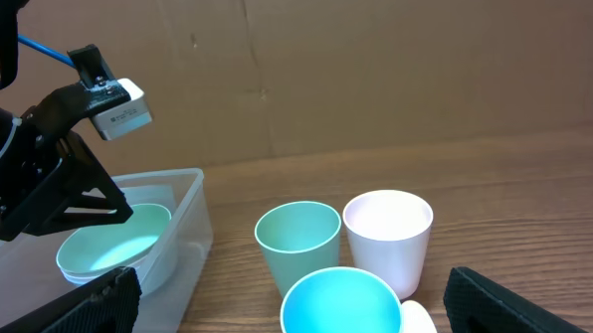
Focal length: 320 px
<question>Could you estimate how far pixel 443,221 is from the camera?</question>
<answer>39.6cm</answer>
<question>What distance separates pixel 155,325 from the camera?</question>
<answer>26.3cm</answer>
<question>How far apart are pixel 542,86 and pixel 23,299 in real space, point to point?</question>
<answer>77.5cm</answer>
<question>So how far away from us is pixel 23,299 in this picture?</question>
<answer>31.4cm</answer>
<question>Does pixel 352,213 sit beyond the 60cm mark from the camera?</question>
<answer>no</answer>
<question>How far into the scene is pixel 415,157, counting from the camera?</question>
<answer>55.4cm</answer>
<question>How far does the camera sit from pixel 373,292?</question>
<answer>22.6cm</answer>
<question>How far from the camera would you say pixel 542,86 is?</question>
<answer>54.9cm</answer>
